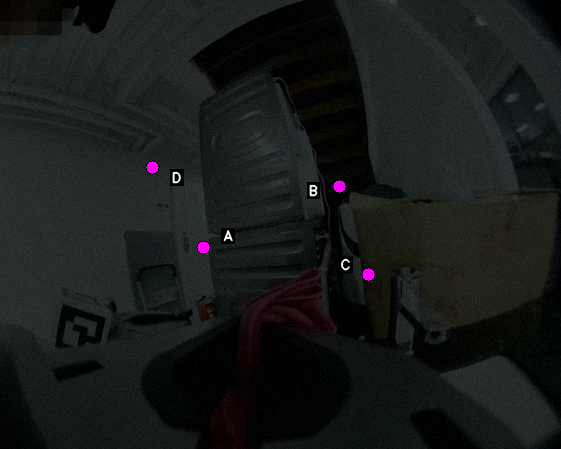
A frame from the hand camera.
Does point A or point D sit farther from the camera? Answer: Point A
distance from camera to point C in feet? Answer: 1.7ft
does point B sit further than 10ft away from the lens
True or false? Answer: False
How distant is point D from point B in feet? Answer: 8.5ft
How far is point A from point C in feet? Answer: 8.1ft
